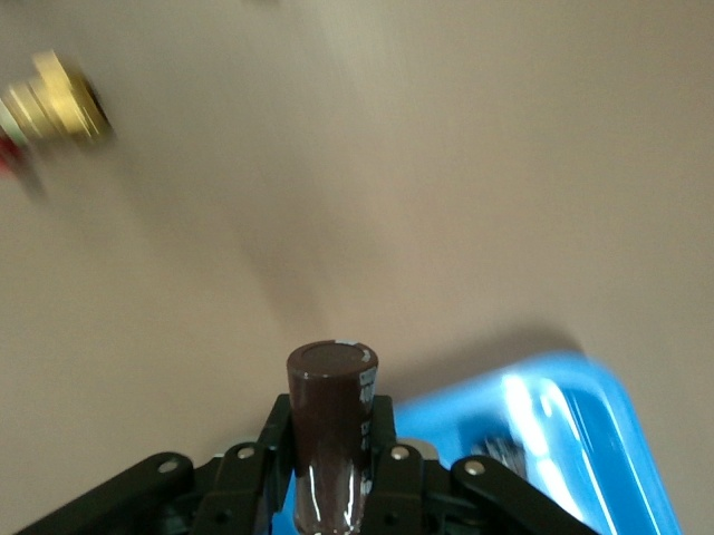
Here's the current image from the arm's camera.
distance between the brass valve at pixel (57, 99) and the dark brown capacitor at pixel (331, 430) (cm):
25.8
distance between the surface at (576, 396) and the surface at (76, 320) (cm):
32.0
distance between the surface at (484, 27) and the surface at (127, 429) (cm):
34.2
